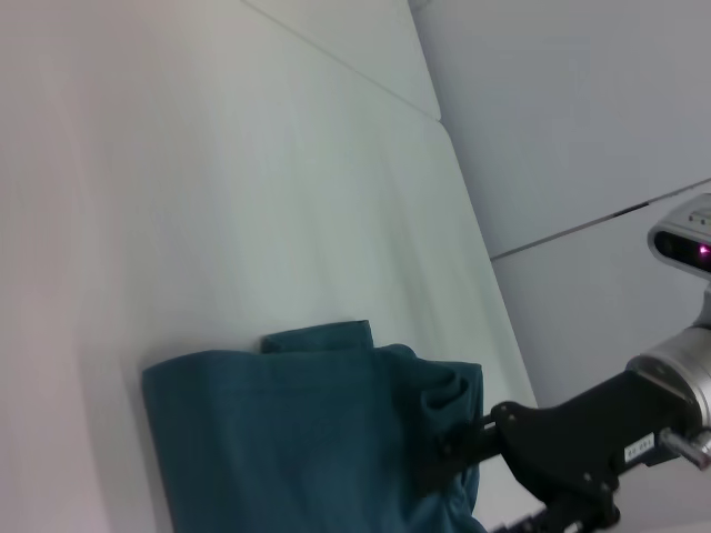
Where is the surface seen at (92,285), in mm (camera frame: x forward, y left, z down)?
(326, 122, 7)

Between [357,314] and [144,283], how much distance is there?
219 millimetres

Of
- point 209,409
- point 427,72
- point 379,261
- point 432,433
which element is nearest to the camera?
point 209,409

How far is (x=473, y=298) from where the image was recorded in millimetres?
809

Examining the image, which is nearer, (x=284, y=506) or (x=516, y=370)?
(x=284, y=506)

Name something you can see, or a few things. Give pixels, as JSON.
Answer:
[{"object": "shirt", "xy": [290, 433]}]

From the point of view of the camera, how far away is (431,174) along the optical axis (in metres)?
0.827

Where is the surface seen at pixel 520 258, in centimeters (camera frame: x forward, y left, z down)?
(91.7, -23.3, -1.8)

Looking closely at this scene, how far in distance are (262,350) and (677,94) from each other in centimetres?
66.2

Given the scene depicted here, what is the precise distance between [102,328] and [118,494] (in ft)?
0.251

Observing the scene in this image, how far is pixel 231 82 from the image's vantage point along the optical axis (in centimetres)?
49.8

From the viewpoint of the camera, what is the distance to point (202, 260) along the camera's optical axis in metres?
0.401

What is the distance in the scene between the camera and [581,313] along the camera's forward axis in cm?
88.0

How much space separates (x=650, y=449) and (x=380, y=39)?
583 millimetres

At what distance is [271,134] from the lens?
523 mm

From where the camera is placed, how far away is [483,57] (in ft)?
3.097

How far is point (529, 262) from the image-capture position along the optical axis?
912mm

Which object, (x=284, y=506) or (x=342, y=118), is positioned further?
(x=342, y=118)
